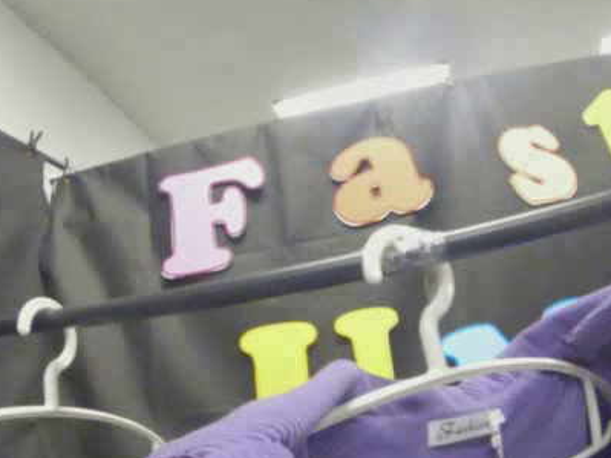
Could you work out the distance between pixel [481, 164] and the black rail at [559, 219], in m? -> Roughly 0.864 metres
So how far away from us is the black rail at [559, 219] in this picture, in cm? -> Roughly 26.3 centimetres
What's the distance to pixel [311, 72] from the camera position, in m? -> Roughly 2.896 metres
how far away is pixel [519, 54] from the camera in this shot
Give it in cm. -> Roughly 269.9 centimetres
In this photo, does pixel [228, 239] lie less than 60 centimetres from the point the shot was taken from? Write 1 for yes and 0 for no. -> 0
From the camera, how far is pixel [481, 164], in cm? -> Roughly 107.3 centimetres
